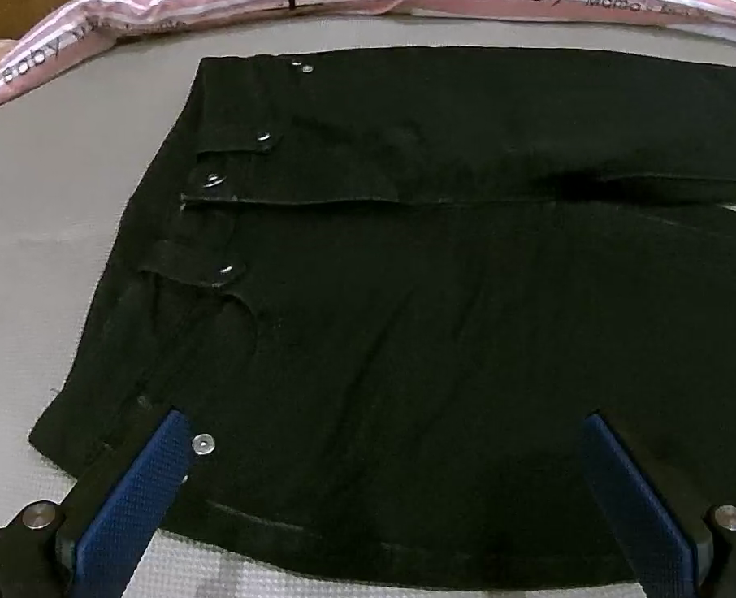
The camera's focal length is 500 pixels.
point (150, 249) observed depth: 27.2 cm
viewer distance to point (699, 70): 37.5 cm
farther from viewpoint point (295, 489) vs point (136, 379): point (136, 379)
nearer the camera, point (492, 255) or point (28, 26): point (492, 255)
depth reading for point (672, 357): 21.2 cm
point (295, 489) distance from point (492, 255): 14.9 cm
